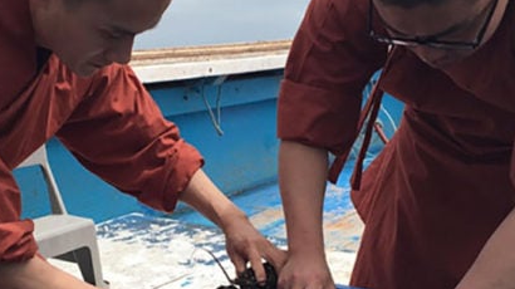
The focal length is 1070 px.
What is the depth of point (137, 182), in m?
1.969
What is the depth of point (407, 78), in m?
1.717
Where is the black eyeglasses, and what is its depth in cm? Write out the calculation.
Location: (437, 39)
Edges: (373, 40), (495, 9)
Size in the image = sqrt((495 - 373)^2 + (40 - 9)^2) = 126 px
Physical size: about 18.3 cm
Depth = focal length * physical size / size in the image = 1070 * 18.3 / 126 = 155.4 cm
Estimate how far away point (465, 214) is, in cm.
182.5
